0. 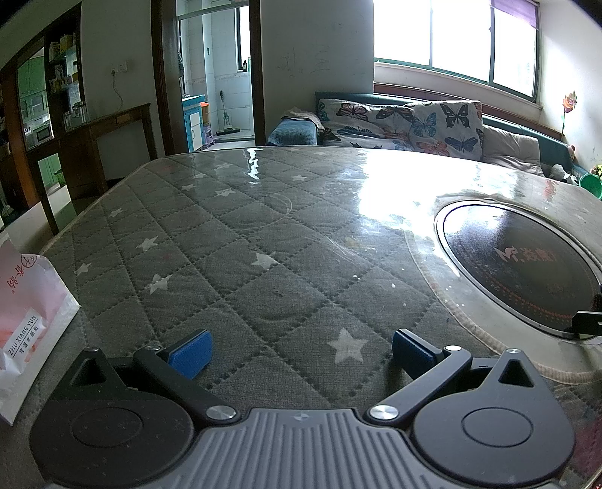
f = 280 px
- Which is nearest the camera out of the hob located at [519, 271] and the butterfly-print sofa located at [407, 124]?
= hob
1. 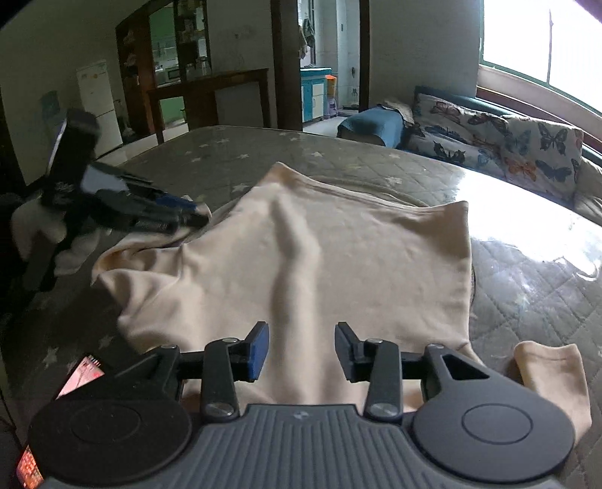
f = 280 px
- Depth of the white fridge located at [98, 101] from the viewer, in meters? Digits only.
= 2.68
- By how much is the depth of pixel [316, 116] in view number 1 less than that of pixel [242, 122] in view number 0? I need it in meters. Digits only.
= 0.64
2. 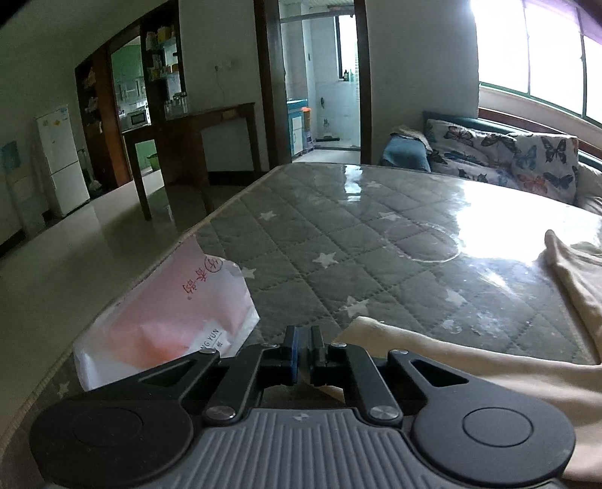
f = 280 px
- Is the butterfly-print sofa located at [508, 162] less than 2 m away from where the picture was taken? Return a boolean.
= True
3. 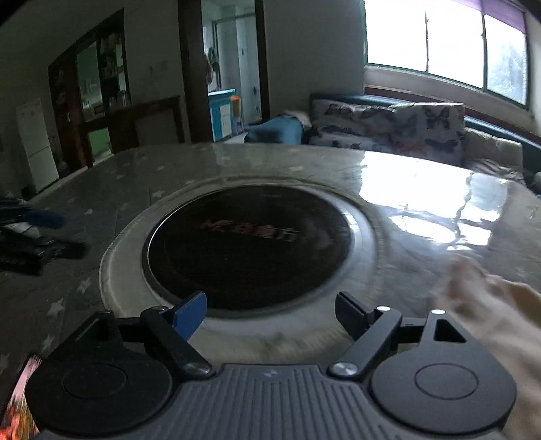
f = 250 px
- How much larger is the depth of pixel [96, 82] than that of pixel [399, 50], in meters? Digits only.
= 1.40
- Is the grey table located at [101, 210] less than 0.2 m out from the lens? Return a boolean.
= False
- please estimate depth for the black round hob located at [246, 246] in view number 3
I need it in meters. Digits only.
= 0.25
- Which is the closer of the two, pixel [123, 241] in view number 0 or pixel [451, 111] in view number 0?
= pixel [123, 241] in view number 0
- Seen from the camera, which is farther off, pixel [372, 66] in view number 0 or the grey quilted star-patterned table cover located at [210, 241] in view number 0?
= pixel [372, 66] in view number 0
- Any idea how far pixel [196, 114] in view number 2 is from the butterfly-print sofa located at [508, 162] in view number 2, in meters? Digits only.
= 1.96
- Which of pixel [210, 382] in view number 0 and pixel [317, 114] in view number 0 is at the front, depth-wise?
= pixel [210, 382] in view number 0
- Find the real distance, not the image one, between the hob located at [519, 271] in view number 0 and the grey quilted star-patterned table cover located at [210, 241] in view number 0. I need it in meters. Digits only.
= 0.30
